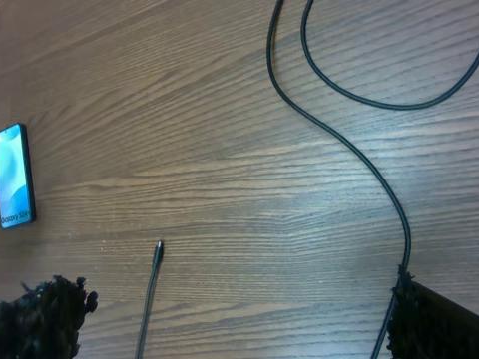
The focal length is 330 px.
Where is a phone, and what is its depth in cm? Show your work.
Pixel: (14, 179)
Edges: (8, 127), (18, 224)
Apparent span = sqrt((18 - 8)^2 + (224 - 127)^2) = 98 px
True span: about 15.5 cm
Depth = focal length * true span / apparent span = 330 * 15.5 / 98 = 52.2 cm
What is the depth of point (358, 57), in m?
0.319
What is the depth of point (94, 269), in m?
0.440
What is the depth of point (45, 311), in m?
0.077
